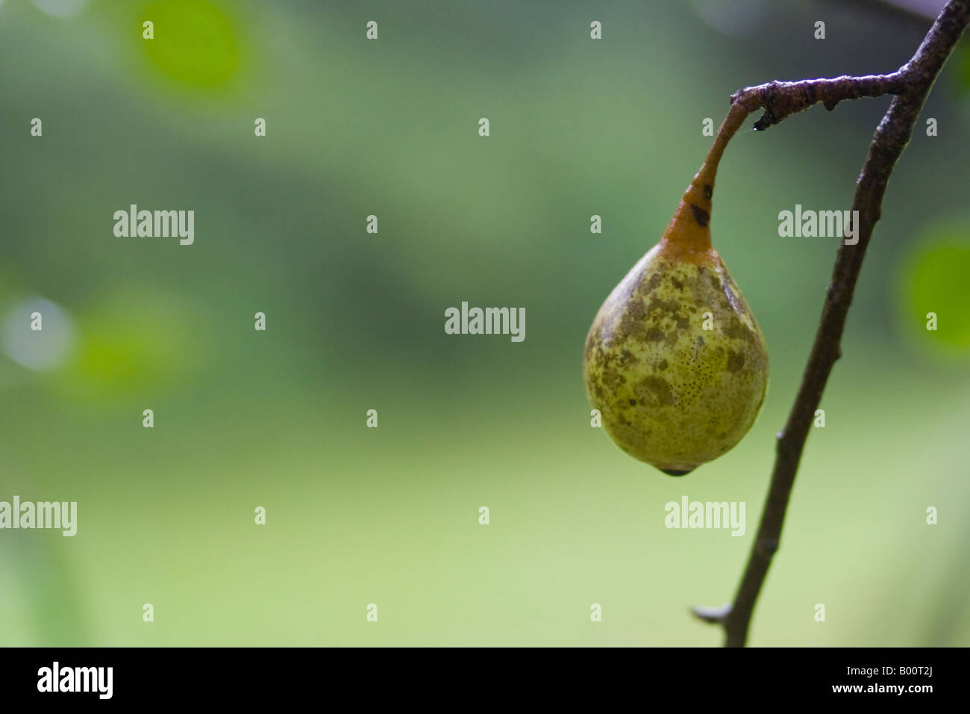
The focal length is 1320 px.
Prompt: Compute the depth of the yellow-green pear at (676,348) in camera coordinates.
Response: approximately 9.0 in

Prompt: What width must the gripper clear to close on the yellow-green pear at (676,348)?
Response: approximately 1.3 in

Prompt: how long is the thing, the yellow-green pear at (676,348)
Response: approximately 2.2 in

